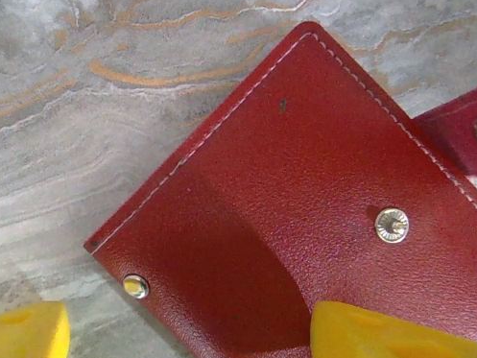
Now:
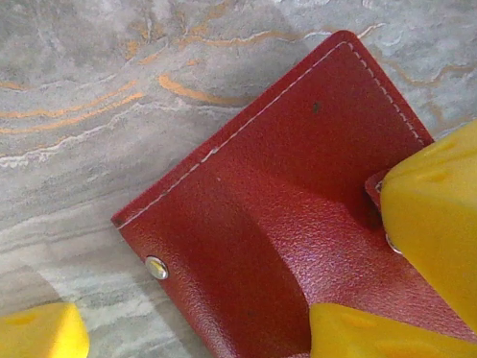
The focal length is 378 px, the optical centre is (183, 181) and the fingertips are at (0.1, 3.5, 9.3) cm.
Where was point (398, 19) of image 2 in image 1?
out of view
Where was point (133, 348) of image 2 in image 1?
[77, 329]
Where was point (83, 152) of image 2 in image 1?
[17, 141]
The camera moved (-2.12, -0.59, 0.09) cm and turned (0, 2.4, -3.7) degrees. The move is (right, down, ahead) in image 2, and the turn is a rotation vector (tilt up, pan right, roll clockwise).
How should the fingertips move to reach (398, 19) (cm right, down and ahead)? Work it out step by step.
In image 1: out of view, so can't triangulate
Estimated depth ≈ 11.6 cm
Right of the camera = (x − centre x) × depth ÷ focal length = (398 − 183) × 11.6 ÷ 378 = 6.6 cm
Down from the camera = (y − centre y) × depth ÷ focal length = (19 − 181) × 11.6 ÷ 378 = -5.0 cm
From the fingertips = (right, down, depth) − fingertips = (6.6, -5.0, 11.6) − (0.1, 3.5, 9.3) = (6.5, -8.5, 2.3) cm
Is that point where the fingertips would close? no
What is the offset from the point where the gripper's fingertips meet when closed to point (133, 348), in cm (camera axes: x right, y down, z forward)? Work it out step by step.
In image 1: (77, 329)
Lens distortion: small
Without the rotation = (77, 329) rotated by (0, -2.4, 3.7) degrees = (50, 323)
Disparity in x = 50 − 133 = -83 px
Pixels from centre = 50 − 183 = -133 px
Depth = (focal length × move right − pixels from centre × move ahead) ÷ disparity = (378 × (-2.12) − (-133) × 0.09) ÷ (-83) = (-801.36 − (-11.97)) ÷ (-83) = -789.39 ÷ (-83) = 9.5 cm
Right of the camera = (x − centre x) × depth ÷ focal length = (133 − 183) × 9.5 ÷ 378 = -1.3 cm
Down from the camera = (y − centre y) × depth ÷ focal length = (348 − 181) × 9.5 ÷ 378 = 4.2 cm
From the fingertips = (right, down, depth) − fingertips = (-1.3, 4.2, 9.5) − (0.1, 3.5, 9.3) = (-1.4, 0.7, 0.2) cm
Is that point where the fingertips would close? yes
